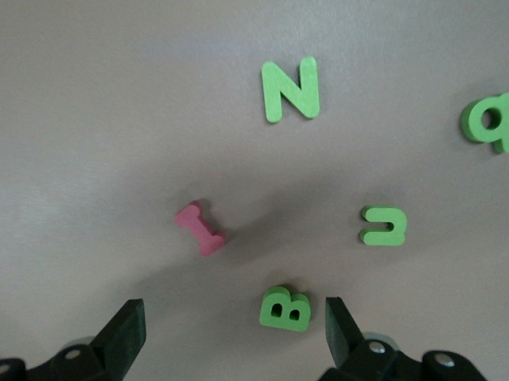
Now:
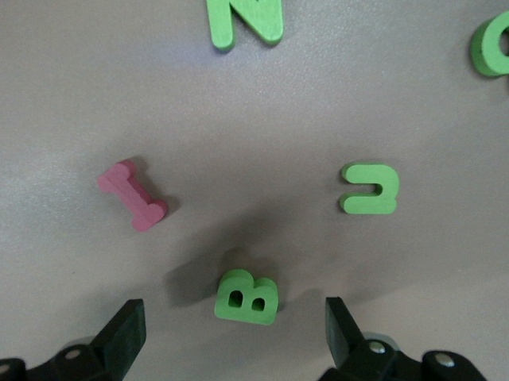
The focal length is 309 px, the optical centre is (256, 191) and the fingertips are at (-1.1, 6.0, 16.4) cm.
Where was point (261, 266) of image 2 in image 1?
[297, 284]
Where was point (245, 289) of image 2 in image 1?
[284, 303]
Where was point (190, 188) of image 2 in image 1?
[243, 222]
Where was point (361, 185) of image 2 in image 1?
[377, 223]
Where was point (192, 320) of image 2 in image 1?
[241, 326]
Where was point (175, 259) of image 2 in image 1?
[229, 278]
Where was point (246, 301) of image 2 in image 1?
[284, 312]
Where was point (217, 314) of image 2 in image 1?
[262, 322]
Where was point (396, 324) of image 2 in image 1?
[406, 333]
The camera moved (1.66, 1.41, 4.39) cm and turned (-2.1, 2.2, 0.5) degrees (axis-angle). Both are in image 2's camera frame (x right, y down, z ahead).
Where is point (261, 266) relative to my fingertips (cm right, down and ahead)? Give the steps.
Match in image 1: (297, 284)
Lens distortion: small
Corrected for the turn = (297, 284) rotated by (2.1, -2.2, -0.5) degrees = (285, 271)
Shift in x = 285 - 261 = 24 px
Pixels from centre = 285 - 256 = 29 px
Depth = (focal length * move right - pixels from centre * move ahead) / shift = (309 * 1.66 - 29 * 4.39) / 24 = (512.94 - 127.31) / 24 = 385.63 / 24 = 16.1 cm
Right of the camera = (x - centre x) * depth / focal length = (261 - 256) * 16.1 / 309 = 0.3 cm
Down from the camera = (y - centre y) * depth / focal length = (266 - 191) * 16.1 / 309 = 3.9 cm
Offset = (right, down, depth) - fingertips = (0.3, 3.9, 16.1) - (-1.1, 6.0, 16.4) = (1.4, -2.1, -0.3) cm
Between the fingers? no
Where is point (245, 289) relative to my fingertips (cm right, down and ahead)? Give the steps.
Match in image 1: (284, 303)
Lens distortion: small
Corrected for the turn = (284, 303) rotated by (2.1, -2.2, -0.5) degrees = (273, 290)
Shift in x = 273 - 245 = 28 px
Pixels from centre = 273 - 256 = 17 px
Depth = (focal length * move right - pixels from centre * move ahead) / shift = (309 * 1.66 - 17 * 4.39) / 28 = (512.94 - 74.63) / 28 = 438.31 / 28 = 15.7 cm
Right of the camera = (x - centre x) * depth / focal length = (245 - 256) * 15.7 / 309 = -0.6 cm
Down from the camera = (y - centre y) * depth / focal length = (289 - 191) * 15.7 / 309 = 5.0 cm
Offset = (right, down, depth) - fingertips = (-0.6, 5.0, 15.7) - (-1.1, 6.0, 16.4) = (0.5, -1.0, -0.7) cm
Between the fingers? maybe
